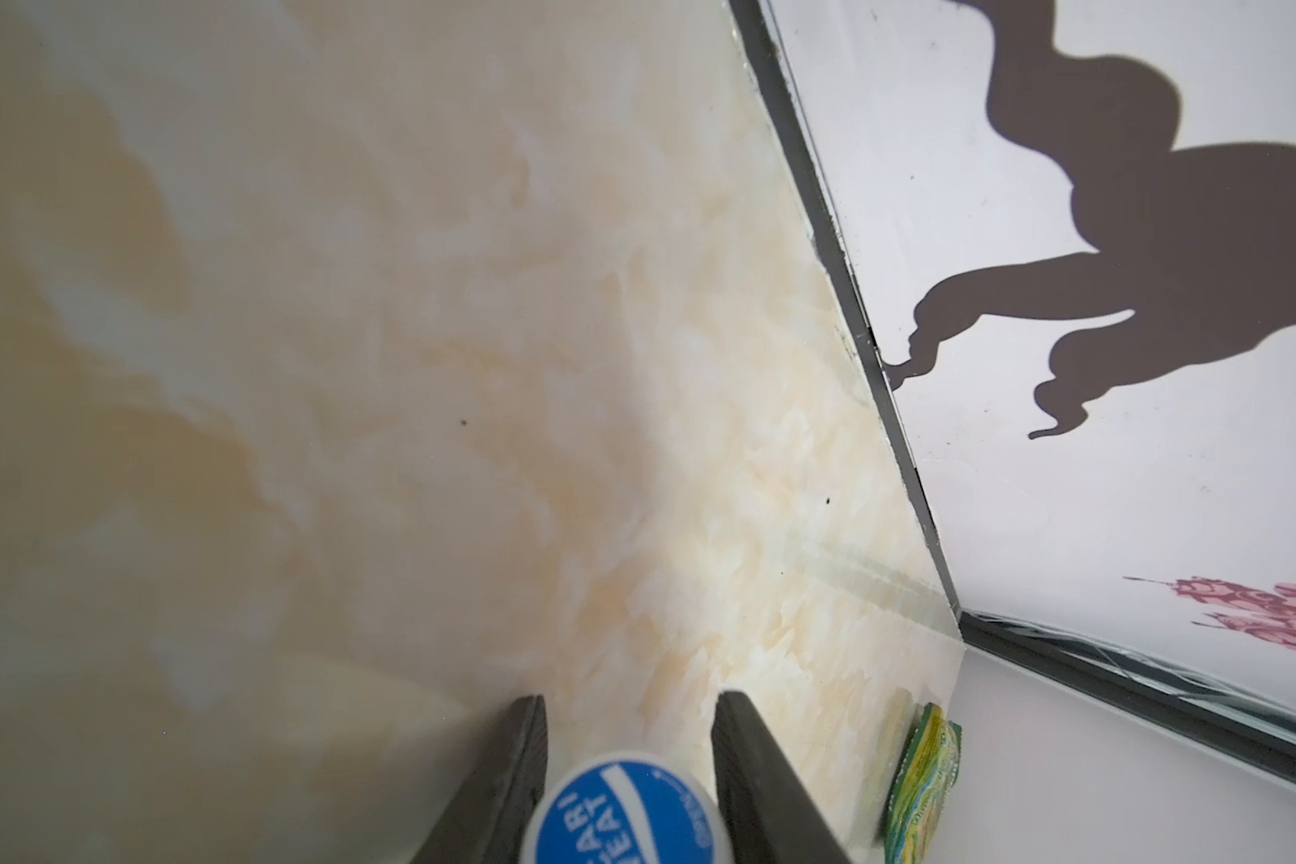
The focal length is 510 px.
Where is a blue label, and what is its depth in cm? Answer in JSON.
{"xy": [625, 846], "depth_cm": 6.8}
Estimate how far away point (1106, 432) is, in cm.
25.0
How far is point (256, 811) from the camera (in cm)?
6.7
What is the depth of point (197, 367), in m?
0.05
